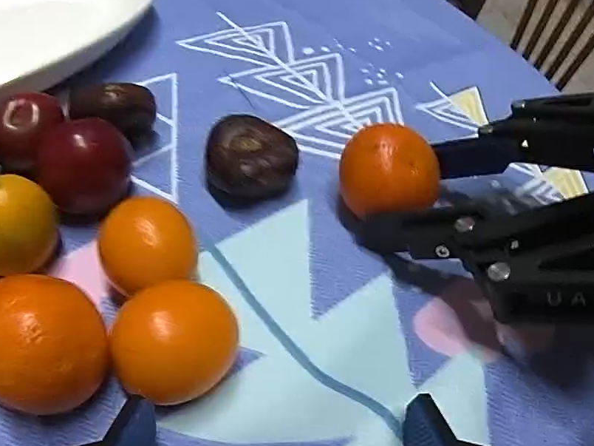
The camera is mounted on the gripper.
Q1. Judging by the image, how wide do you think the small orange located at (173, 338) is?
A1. Approx. 3.8 cm.

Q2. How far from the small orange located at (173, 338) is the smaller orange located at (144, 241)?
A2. Approx. 3.7 cm.

